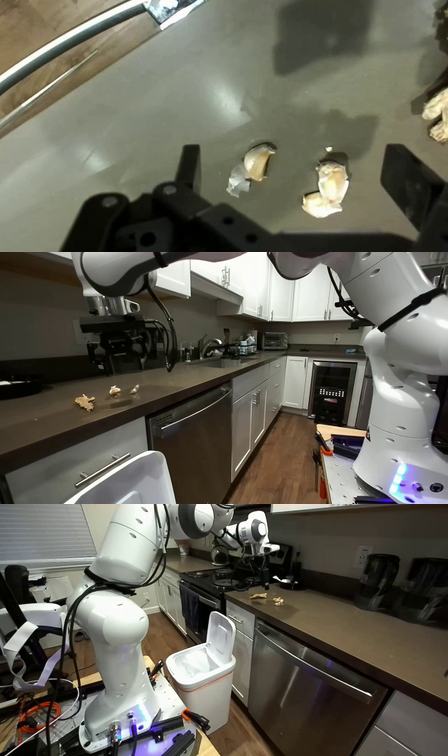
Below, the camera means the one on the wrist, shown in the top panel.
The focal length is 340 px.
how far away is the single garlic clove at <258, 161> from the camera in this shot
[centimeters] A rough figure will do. Approximately 26 cm.
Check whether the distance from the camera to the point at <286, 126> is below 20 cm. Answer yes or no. No
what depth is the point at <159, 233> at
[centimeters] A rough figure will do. 12 cm or so.
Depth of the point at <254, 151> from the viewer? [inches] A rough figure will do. The point at <254, 151> sits about 10 in away.
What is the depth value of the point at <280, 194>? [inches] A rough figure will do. The point at <280, 194> sits about 11 in away.
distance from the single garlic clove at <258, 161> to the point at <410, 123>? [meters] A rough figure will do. I'd say 0.11 m.
